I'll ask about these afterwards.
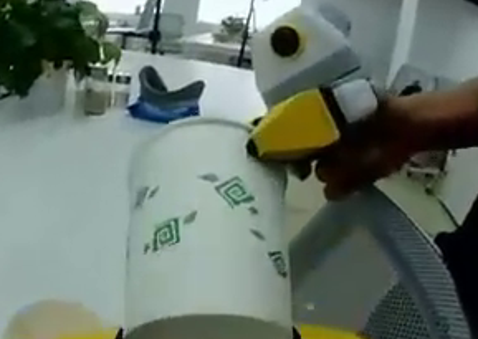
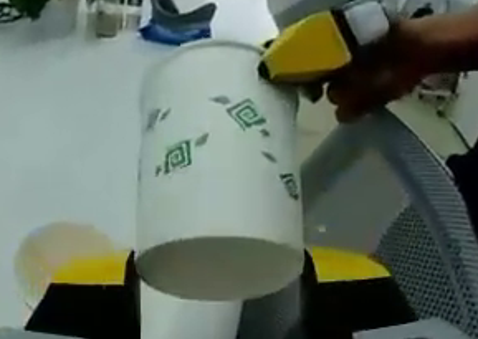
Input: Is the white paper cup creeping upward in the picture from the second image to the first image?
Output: No
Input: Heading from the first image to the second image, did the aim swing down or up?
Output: Down
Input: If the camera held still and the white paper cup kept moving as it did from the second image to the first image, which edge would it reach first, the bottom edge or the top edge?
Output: The bottom edge
